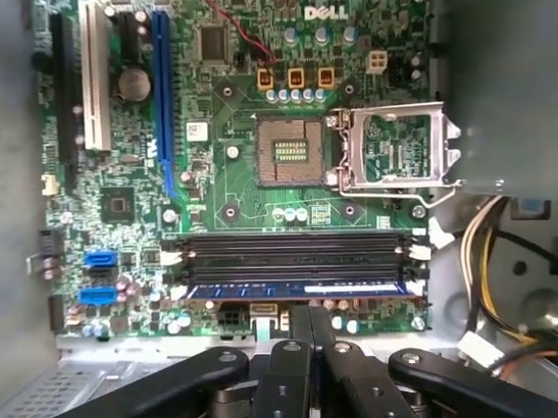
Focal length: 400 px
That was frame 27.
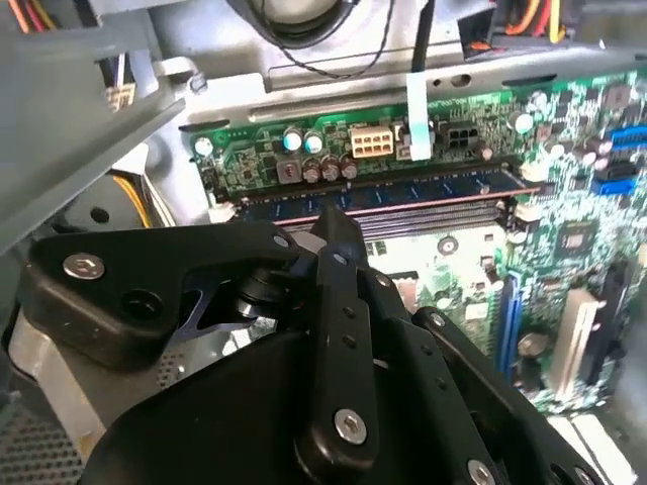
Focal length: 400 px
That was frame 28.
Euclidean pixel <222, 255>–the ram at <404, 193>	108 millimeters.
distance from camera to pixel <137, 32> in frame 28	154 millimeters.
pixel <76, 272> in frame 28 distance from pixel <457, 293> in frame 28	213 millimeters.
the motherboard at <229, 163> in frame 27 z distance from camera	252 millimeters.
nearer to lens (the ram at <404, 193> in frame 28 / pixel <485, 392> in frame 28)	Pixel <485, 392> in frame 28.
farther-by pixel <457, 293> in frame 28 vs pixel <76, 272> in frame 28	172 millimeters.
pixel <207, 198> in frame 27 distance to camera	254 millimeters.
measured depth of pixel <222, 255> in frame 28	92 millimeters.
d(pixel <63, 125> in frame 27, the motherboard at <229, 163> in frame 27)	103 millimeters.
